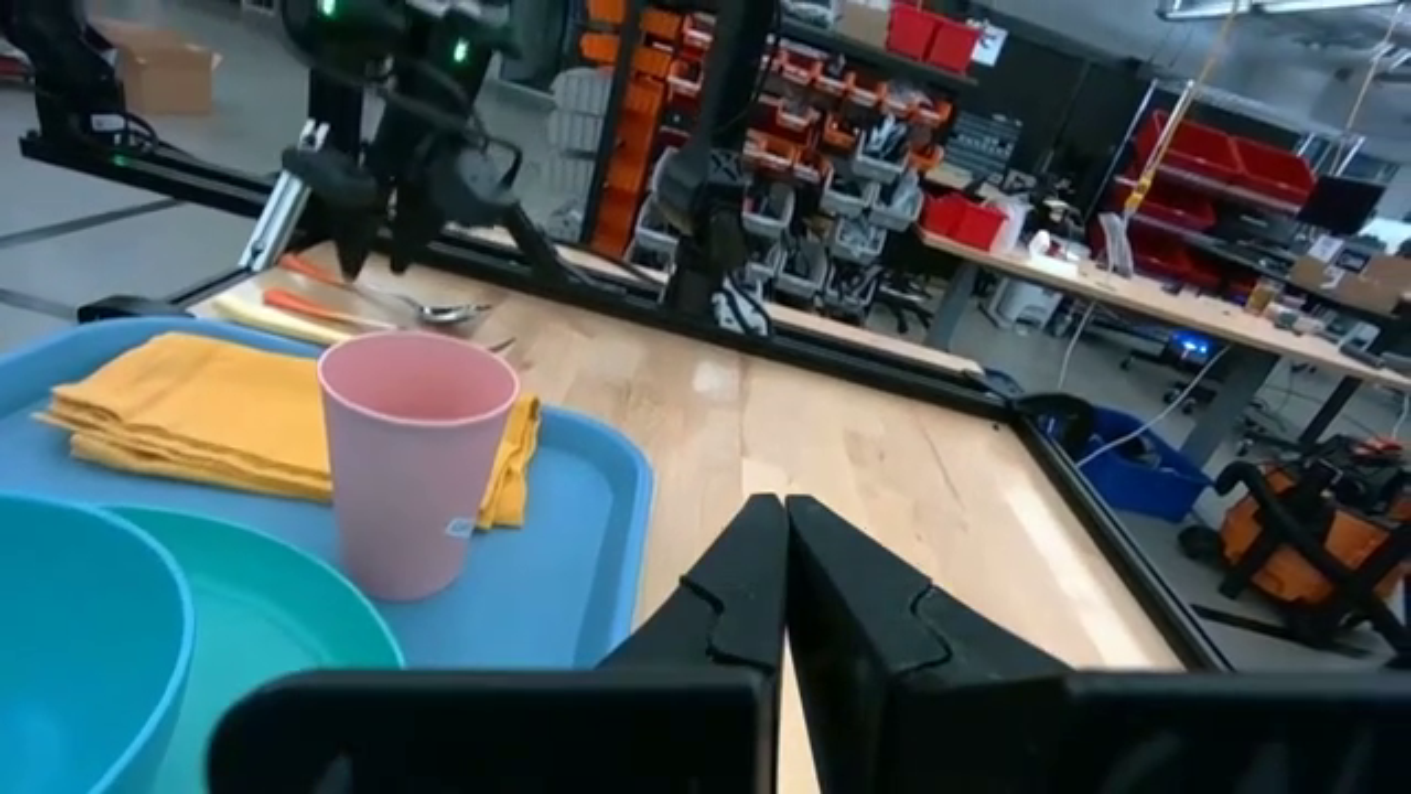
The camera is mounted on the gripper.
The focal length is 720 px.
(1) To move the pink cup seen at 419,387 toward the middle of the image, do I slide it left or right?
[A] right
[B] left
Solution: A
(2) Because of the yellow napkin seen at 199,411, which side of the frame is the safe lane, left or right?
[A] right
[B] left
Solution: A
